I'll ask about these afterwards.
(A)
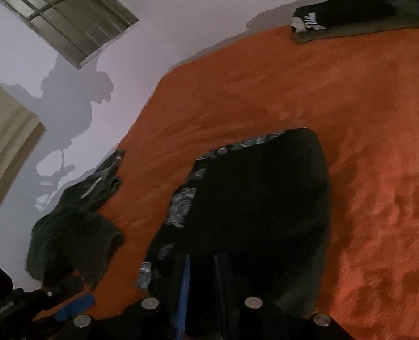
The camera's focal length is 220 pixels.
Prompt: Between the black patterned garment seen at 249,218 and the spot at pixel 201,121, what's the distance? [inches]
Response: 15.0 inches

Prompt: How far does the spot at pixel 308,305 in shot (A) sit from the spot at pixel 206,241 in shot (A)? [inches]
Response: 6.2 inches

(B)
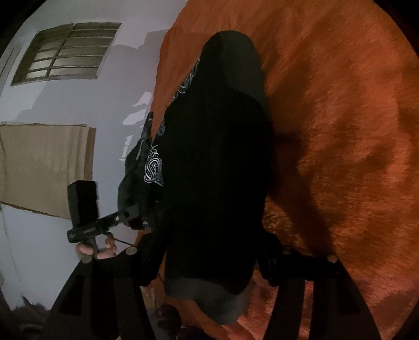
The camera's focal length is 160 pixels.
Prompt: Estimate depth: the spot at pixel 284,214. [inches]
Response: 4.2 inches

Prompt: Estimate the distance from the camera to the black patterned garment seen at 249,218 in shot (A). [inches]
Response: 10.8 inches

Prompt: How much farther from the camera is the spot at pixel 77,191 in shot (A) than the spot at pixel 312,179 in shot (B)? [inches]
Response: 26.2 inches

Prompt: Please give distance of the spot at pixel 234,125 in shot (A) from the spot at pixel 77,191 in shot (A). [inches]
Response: 25.5 inches

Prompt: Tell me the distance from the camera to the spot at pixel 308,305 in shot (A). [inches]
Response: 7.0 inches

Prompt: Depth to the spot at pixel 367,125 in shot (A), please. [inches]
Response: 11.0 inches

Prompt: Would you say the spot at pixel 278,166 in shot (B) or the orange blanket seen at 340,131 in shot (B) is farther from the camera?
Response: The spot at pixel 278,166 in shot (B)

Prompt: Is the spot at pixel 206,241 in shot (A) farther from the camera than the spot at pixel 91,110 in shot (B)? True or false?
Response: False

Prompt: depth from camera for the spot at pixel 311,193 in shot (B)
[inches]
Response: 3.5 inches

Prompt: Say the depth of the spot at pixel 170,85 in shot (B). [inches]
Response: 17.9 inches

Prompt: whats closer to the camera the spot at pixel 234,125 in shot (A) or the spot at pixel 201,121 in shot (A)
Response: The spot at pixel 234,125 in shot (A)

